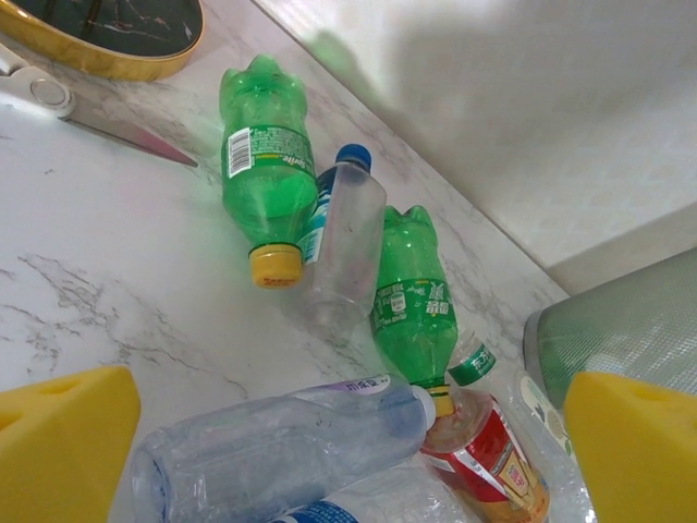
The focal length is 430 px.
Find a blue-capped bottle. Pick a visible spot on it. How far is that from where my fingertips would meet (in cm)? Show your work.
Where the fingertips would meet: pixel (351, 392), depth ≈ 9.5 cm
Blue-capped bottle: pixel (340, 244), depth ≈ 27.3 cm
Ahead = object depth - fingertip depth = 27.3 - 9.5 = 17.8 cm
Right of the fingertips ≈ -0.5 cm
Down from the fingertips ≈ -3.9 cm
Distance = √(ahead² + right² + down²) = √(17.8² + (-0.5)² + (-3.9)²) = 18.2 cm
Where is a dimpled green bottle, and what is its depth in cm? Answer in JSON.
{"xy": [412, 318], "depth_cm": 30.3}
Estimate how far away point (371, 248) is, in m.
0.288
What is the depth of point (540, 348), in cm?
48.5
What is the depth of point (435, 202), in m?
0.496
